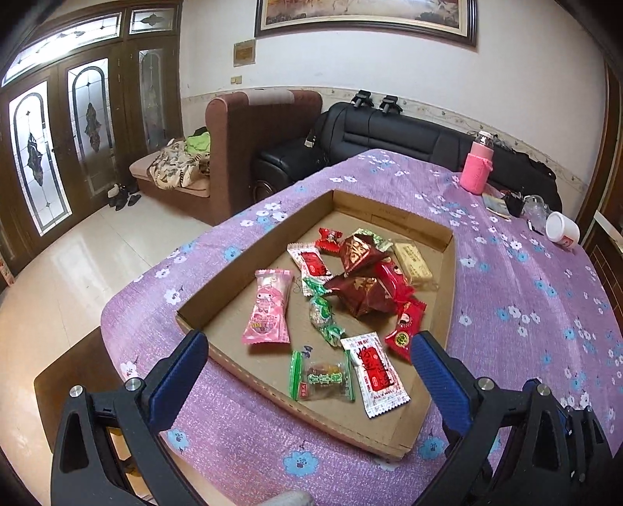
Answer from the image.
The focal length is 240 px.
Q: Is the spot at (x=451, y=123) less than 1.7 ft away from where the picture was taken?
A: No.
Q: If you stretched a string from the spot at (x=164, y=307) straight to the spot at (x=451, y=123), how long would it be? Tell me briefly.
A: 6.2 ft
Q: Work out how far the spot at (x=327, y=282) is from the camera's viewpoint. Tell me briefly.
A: About 0.7 ft from the camera.
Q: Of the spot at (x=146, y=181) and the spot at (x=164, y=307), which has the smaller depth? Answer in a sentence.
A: The spot at (x=164, y=307) is closer.
